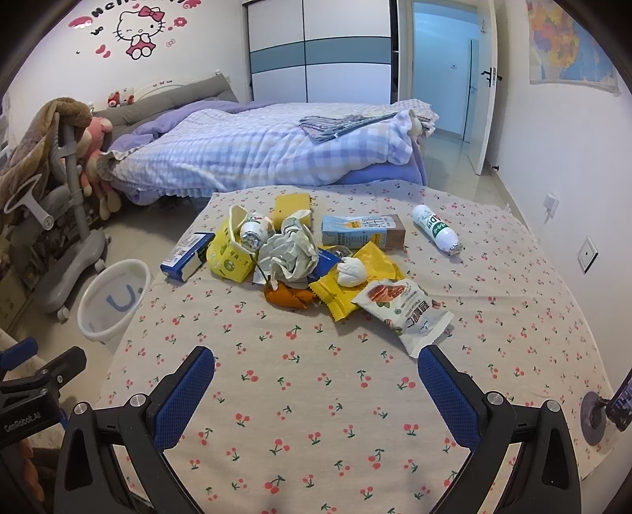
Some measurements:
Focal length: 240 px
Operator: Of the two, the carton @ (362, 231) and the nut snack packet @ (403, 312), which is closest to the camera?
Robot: nut snack packet
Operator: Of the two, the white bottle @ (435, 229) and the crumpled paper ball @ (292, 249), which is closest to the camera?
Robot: crumpled paper ball
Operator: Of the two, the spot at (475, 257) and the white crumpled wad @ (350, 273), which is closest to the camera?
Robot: white crumpled wad @ (350, 273)
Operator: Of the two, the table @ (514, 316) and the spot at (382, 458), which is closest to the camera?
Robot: spot at (382, 458)
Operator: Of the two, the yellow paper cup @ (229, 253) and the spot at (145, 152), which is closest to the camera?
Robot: yellow paper cup @ (229, 253)
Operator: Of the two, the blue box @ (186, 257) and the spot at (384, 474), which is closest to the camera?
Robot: spot at (384, 474)
